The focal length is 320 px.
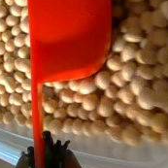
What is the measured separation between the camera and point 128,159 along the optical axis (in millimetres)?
115

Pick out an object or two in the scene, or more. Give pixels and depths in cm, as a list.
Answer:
- beans [148, 87]: 11.5 cm

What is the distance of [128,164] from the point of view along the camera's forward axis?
113mm

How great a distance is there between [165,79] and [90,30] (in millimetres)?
30

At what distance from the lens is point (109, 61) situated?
4.83 inches

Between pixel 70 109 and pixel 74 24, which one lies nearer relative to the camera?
pixel 74 24

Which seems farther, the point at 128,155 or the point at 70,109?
the point at 70,109

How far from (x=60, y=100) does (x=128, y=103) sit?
3.6cm

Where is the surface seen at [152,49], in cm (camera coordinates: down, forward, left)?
(-1.2, 11.3, -2.3)

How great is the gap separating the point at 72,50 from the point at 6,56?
2.67 inches

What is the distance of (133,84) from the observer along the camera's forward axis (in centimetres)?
11.7

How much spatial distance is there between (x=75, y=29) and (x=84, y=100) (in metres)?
0.04

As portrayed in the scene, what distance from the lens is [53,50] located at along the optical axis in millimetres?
102

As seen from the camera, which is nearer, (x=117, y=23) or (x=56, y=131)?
(x=117, y=23)

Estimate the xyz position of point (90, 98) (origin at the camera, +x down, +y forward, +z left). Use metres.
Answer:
(0.006, 0.131, -0.002)

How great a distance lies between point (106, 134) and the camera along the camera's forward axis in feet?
0.42

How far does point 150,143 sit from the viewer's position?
11.6 cm

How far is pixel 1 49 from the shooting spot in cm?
16.3
